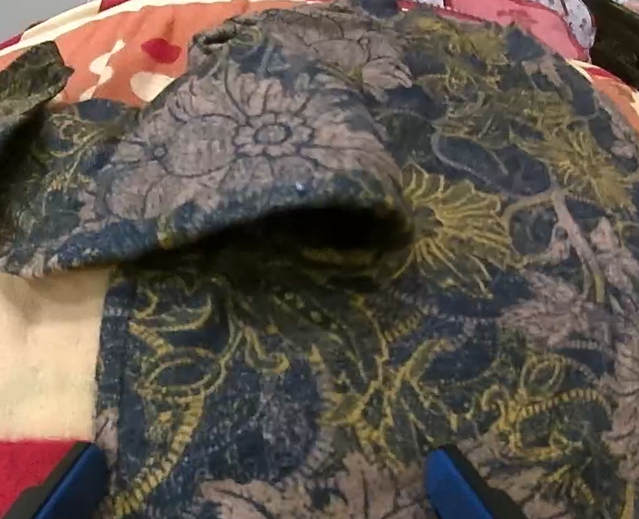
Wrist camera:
1. If you measured from the camera, would the spot at pixel <483, 111> or the spot at pixel <119, 452> be closer?
the spot at pixel <119, 452>
2. am i right that the spot at pixel <547, 127> is further from camera than the spot at pixel <46, 237>
(Y/N)
Y
3. What's the distance to the spot at pixel <114, 93> from the camera position, in meters? A rough figure will do.
approximately 0.18 meters
4. Who's farther from the camera here, the spot at pixel <202, 35> or the spot at pixel <480, 344>?
the spot at pixel <202, 35>
